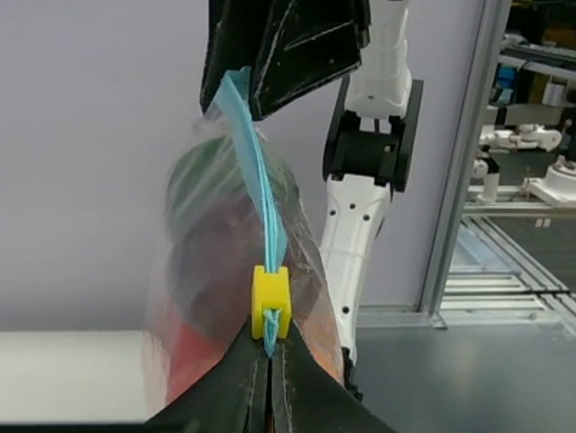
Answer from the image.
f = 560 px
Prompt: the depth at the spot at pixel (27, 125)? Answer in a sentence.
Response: The spot at pixel (27, 125) sits about 27.8 inches away.

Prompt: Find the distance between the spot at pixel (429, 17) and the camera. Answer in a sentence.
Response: I'd say 29.3 inches.

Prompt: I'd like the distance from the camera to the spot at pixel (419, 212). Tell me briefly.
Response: About 33.5 inches from the camera.

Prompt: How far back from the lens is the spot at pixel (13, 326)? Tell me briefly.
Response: About 31.7 inches.

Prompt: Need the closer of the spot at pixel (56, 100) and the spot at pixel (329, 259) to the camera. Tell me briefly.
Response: Closer: the spot at pixel (329, 259)

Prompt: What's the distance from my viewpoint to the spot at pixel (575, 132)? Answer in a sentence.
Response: That's 53.2 inches.

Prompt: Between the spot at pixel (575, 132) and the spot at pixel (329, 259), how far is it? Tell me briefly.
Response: Straight line: 40.7 inches.

